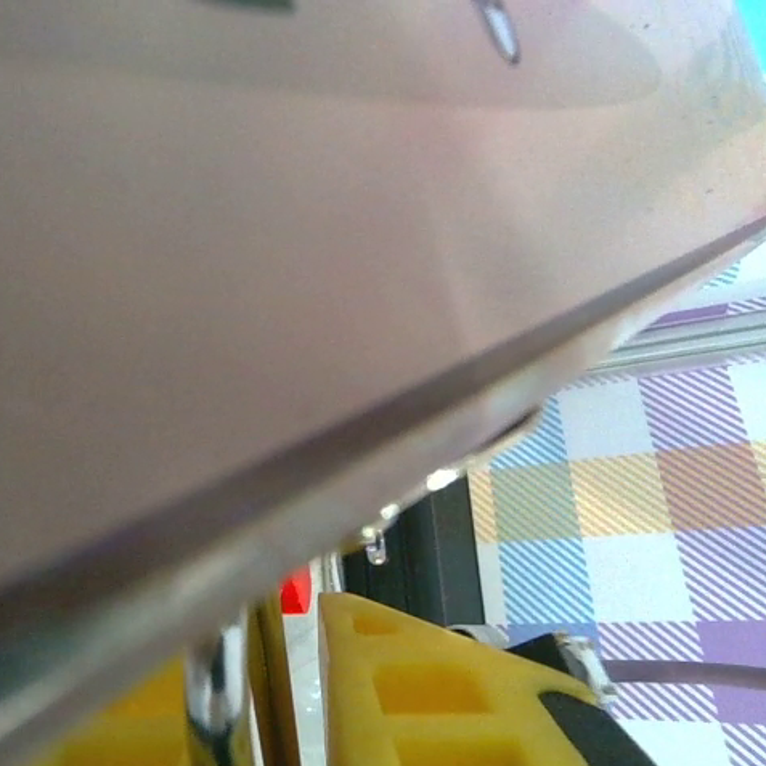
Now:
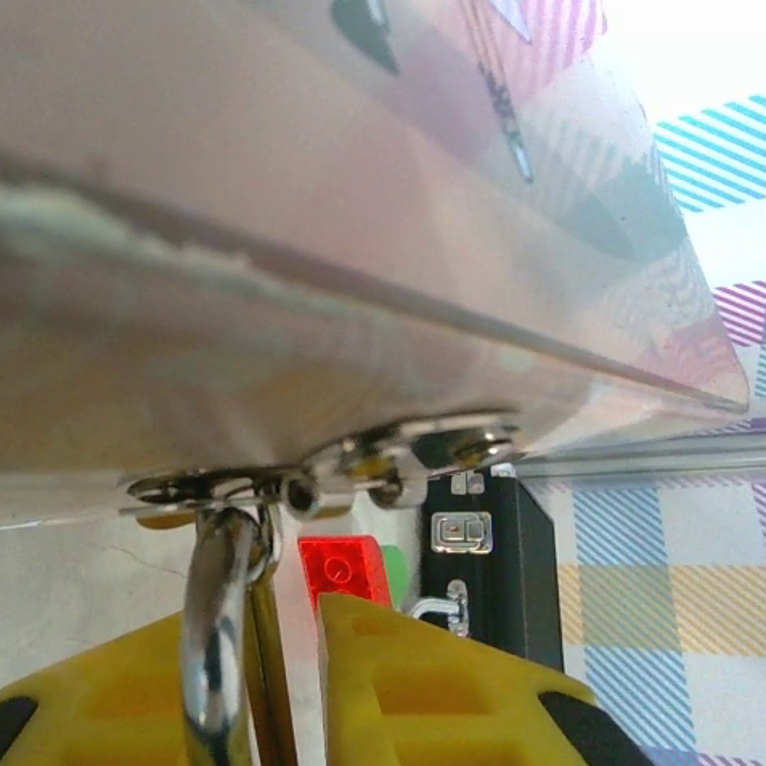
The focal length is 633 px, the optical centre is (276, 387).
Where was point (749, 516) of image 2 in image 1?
[636, 408]
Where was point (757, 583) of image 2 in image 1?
[643, 469]
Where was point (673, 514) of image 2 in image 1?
[572, 414]
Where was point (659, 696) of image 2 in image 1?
[563, 579]
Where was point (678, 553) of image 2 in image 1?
[576, 449]
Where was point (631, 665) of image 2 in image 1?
[539, 555]
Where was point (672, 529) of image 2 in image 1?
[570, 427]
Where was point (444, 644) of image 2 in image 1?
on the gripper
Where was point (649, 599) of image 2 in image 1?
[553, 494]
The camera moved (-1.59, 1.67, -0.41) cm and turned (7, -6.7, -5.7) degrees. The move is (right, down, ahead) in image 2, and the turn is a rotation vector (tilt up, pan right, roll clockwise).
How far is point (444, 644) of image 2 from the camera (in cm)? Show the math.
Match in image 1: it moves with the camera, so can't triangulate
Estimated depth: about 7.3 cm
